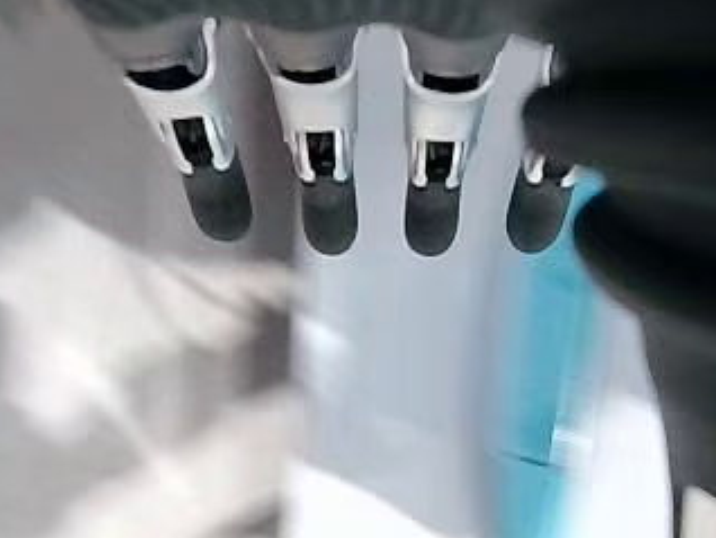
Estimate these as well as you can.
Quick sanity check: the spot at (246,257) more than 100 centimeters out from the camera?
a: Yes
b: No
b

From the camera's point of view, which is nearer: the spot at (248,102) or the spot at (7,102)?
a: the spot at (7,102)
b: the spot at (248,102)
a

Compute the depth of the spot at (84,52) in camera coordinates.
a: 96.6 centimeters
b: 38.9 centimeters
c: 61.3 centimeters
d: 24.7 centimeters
c

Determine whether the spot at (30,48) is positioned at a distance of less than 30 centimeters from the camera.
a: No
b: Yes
a

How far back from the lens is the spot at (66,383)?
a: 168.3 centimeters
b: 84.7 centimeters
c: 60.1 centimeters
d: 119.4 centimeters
c

